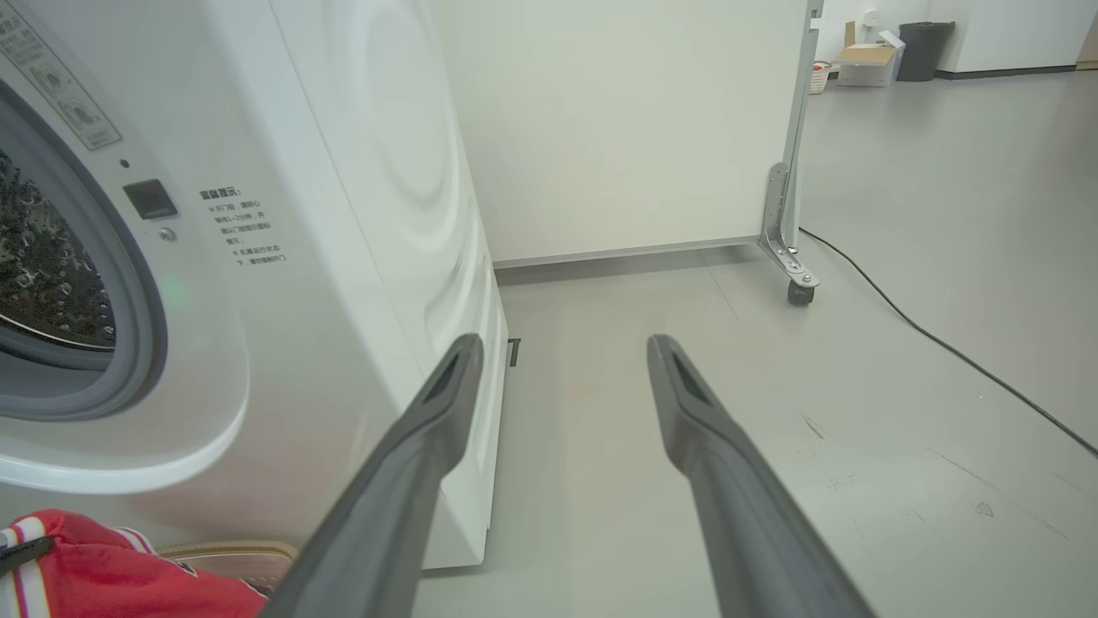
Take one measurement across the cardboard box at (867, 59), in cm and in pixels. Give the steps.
Real size ≈ 29.6 cm
Opposite edges: (840, 52), (898, 67)
Size in pixels = √((898 − 840)² + (67 − 52)²) = 60 px
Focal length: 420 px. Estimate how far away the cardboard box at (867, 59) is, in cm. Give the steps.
Distance from the camera = focal length × real size ÷ size in pixels = 420 × 29.6 ÷ 60 = 207.2 cm
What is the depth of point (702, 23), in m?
0.630
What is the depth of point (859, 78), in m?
2.110
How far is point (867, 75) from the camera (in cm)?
209.5
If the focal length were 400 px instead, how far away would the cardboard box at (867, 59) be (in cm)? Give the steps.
Distance from the camera = focal length × real size ÷ size in pixels = 400 × 29.6 ÷ 60 = 197.3 cm
